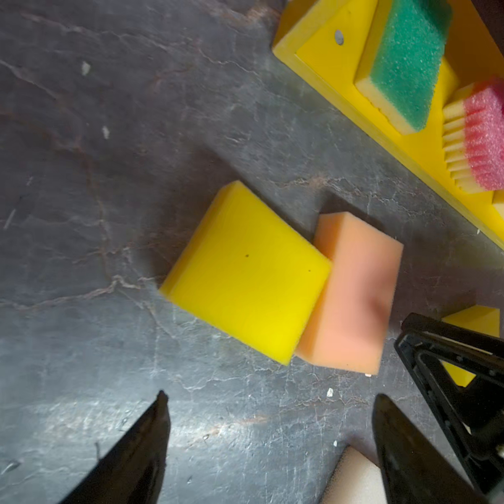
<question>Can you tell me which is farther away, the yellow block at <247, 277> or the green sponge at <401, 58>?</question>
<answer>The green sponge.</answer>
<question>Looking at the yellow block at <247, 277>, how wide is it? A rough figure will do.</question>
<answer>Approximately 86 mm.</answer>
